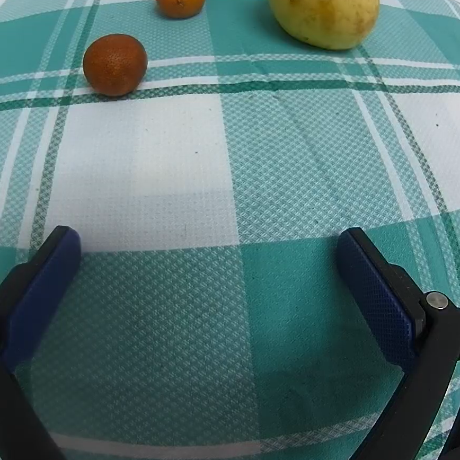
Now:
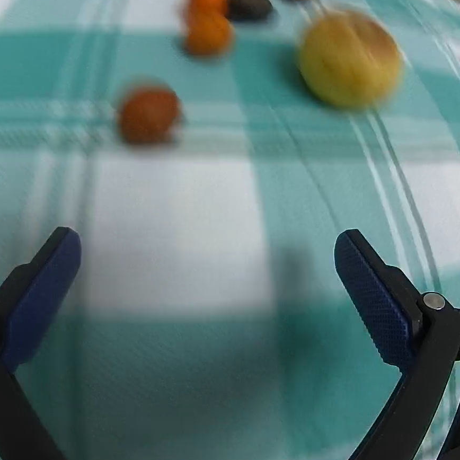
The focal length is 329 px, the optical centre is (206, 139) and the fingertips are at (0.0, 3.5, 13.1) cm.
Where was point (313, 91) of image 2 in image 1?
[291, 34]
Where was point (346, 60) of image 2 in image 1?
out of view
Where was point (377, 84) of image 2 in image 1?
[353, 15]
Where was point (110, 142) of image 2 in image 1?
[84, 98]
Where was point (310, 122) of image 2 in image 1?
[289, 64]
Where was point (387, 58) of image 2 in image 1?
out of view
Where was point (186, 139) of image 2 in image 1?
[156, 87]
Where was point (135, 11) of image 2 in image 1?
out of view
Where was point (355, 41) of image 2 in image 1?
out of view
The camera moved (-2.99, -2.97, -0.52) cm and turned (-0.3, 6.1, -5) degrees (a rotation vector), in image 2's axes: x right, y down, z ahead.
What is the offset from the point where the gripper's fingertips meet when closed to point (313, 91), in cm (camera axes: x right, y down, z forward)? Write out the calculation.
Match in image 1: (291, 34)
Lens distortion: small
Without the rotation = (291, 34) rotated by (0.3, -6.1, 5) degrees = (263, 41)
Disparity in x = 263 - 313 = -50 px
Pixels from centre = 263 - 206 = 57 px
Depth = (focal length * move right - pixels from centre * move ahead) / disparity = (329 * (-2.99) - 57 * (-0.52)) / (-50) = (-983.71 - (-29.64)) / (-50) = -954.07 / (-50) = 19.1 cm
Right of the camera ~ 6.5 cm
Down from the camera ~ -2.9 cm
From the fingertips = (right, down, depth) - fingertips = (6.5, -2.9, 19.1) - (0.0, 3.5, 13.1) = (6.5, -6.4, 6.0) cm
Would closing now pinch that exact spot? no
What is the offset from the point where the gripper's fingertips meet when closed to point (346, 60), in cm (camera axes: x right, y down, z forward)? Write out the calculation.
Match in image 1: out of view, so can't triangulate
Depth ~ 16.1 cm
Right of the camera ~ 7.5 cm
Down from the camera ~ -4.3 cm
From the fingertips = (right, down, depth) - fingertips = (7.5, -4.3, 16.1) - (0.0, 3.5, 13.1) = (7.5, -7.8, 3.0) cm
Would closing now pinch that exact spot? no
